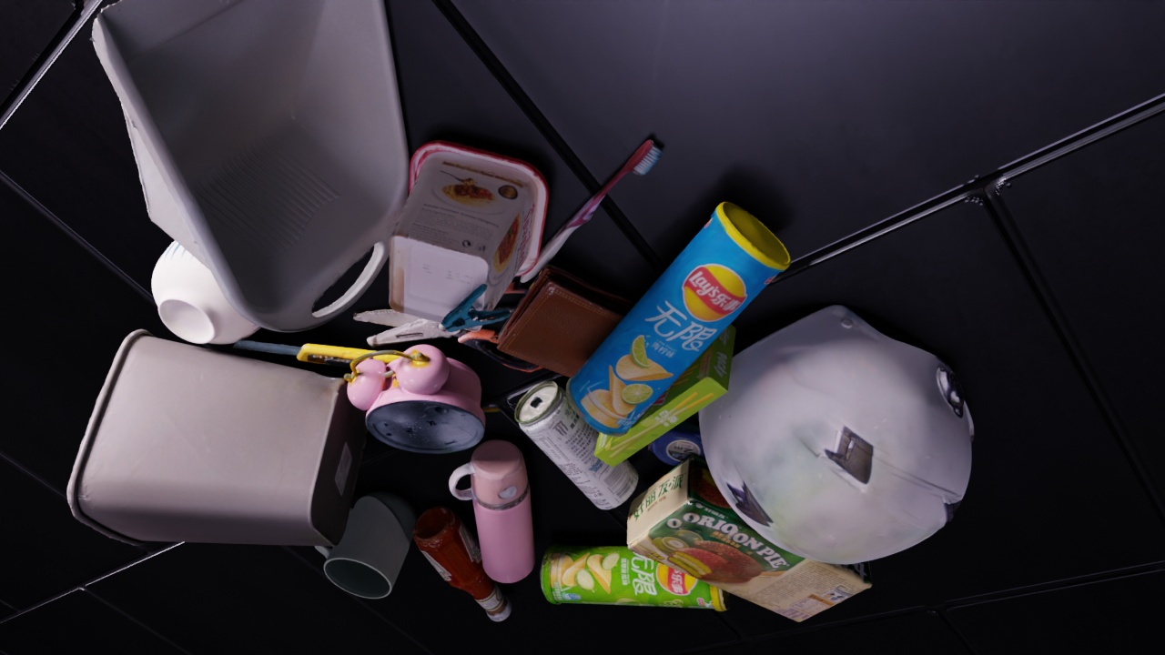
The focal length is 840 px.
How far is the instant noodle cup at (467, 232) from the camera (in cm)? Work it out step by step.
Opposite edges: (484, 151), (438, 323)
Actual size ≈ 14.2 cm
Size in the image = √((484 - 438)² + (323 - 151)²) = 178 px
Depth = focal length · actual size / size in the image = 840 · 14.2 / 178 = 67.0 cm
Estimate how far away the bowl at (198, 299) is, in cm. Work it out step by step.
Opposite edges: (168, 246), (247, 337)
Actual size ≈ 11.8 cm
Size in the image = √((247 - 168)² + (337 - 246)²) = 121 px
Depth = focal length · actual size / size in the image = 840 · 11.8 / 121 = 81.9 cm
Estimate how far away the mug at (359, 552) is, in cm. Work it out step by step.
Opposite edges: (390, 493), (348, 593)
Actual size ≈ 13.2 cm
Size in the image = √((390 - 348)² + (593 - 493)²) = 108 px
Depth = focal length · actual size / size in the image = 840 · 13.2 / 108 = 102.7 cm
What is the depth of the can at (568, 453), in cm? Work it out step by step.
Opposite edges: (524, 393), (627, 500)
Actual size ≈ 15.3 cm
Size in the image = √((627 - 524)² + (500 - 393)²) = 149 px
Depth = focal length · actual size / size in the image = 840 · 15.3 / 149 = 86.3 cm
